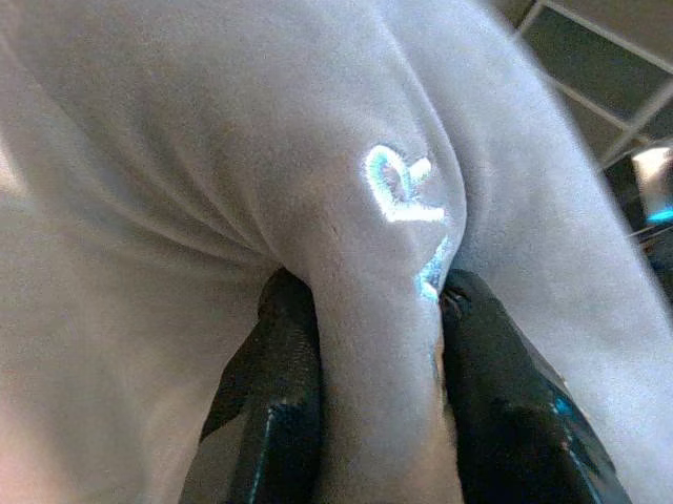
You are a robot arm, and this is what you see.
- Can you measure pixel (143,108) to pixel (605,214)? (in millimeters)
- 106 millimeters
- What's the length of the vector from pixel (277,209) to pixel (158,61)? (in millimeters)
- 34 millimeters
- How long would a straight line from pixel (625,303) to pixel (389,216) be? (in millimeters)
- 74 millimeters
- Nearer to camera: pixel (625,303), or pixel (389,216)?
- pixel (389,216)
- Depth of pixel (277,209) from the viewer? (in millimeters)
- 73 millimeters
